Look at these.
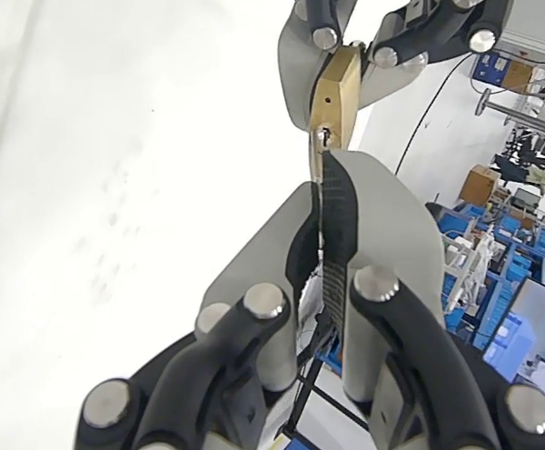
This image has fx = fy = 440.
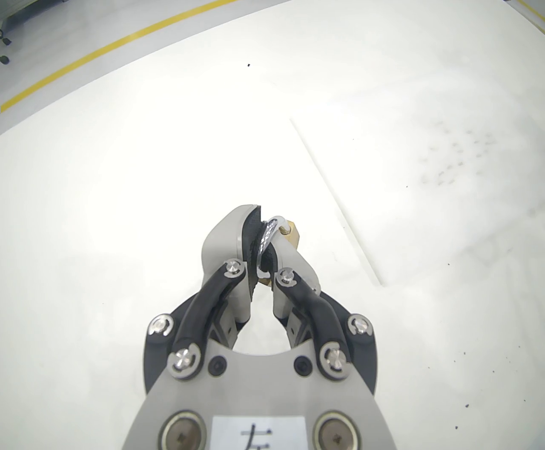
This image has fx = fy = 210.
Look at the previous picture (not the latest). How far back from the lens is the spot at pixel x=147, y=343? Close to 39 cm.
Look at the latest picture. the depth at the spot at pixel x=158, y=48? 129 cm or so.
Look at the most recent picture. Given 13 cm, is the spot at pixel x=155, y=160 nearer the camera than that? no
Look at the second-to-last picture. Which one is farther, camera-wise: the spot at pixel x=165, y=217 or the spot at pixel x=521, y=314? That's the spot at pixel x=521, y=314.
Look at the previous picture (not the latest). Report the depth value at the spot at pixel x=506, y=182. Close to 602 cm.
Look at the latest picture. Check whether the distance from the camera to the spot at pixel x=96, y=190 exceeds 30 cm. no
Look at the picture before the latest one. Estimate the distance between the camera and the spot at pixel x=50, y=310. Approximately 29 cm.
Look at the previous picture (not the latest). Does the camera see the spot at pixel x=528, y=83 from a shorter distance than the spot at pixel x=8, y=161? no
